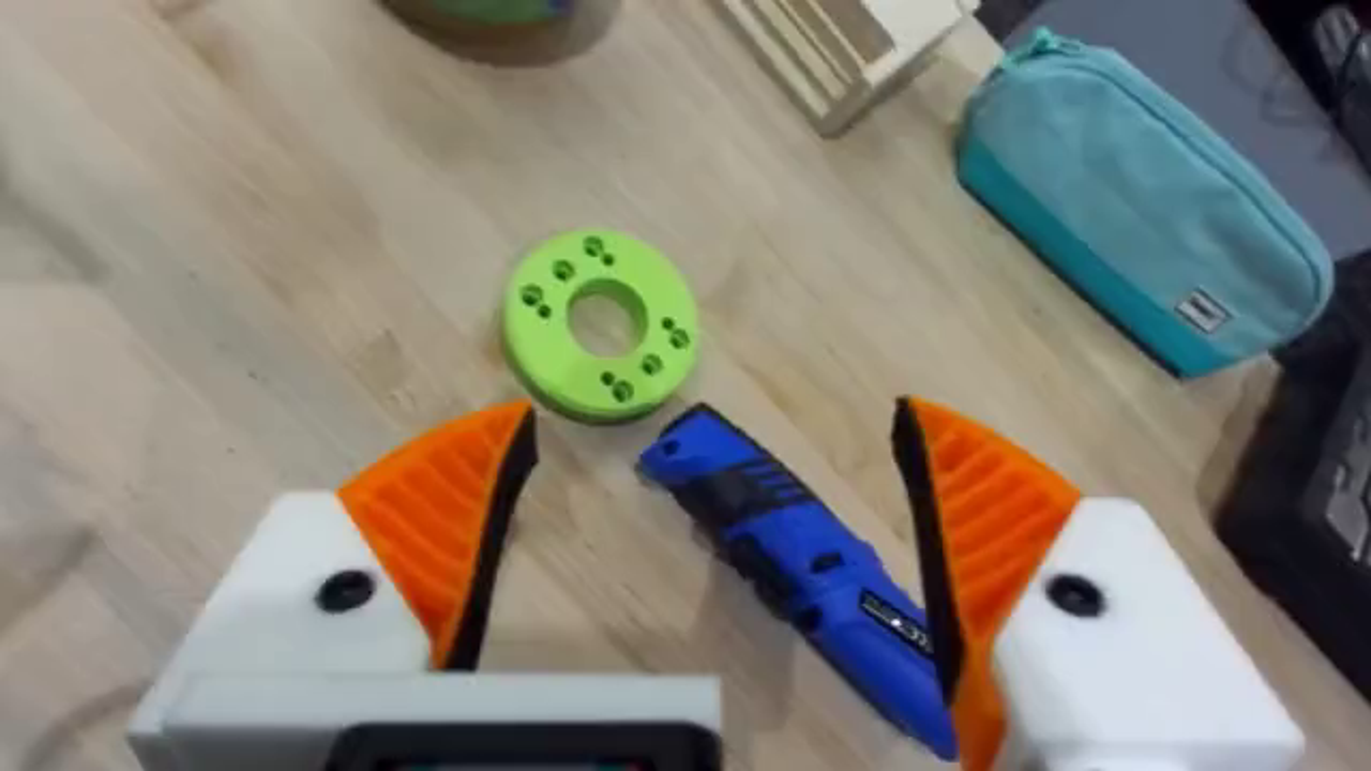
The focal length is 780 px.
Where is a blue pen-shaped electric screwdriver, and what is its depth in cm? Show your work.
Position in the image: (797, 562)
Opposite edges: (784, 620), (861, 539)
Span in the image = √((861 - 784)² + (620 - 539)²) = 112 px
True span ≈ 4.9 cm
Depth = focal length × true span / span in the image = 780 × 4.9 / 112 = 34.1 cm
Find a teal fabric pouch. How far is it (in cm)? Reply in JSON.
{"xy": [1159, 198], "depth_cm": 43.7}
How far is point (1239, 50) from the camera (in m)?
1.165
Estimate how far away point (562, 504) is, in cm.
34.3
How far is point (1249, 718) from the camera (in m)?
0.126
